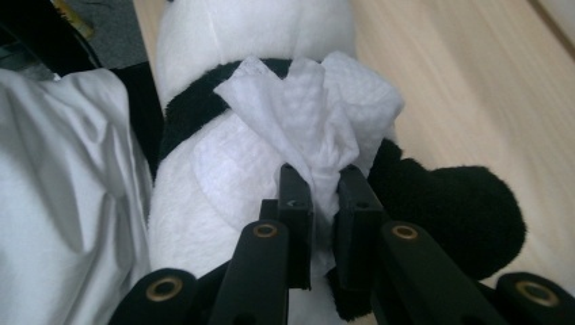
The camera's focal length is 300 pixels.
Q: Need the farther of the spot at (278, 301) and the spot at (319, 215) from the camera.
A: The spot at (319, 215).
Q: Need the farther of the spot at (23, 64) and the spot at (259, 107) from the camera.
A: The spot at (23, 64).
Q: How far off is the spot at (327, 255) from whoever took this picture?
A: 9.6 centimetres.
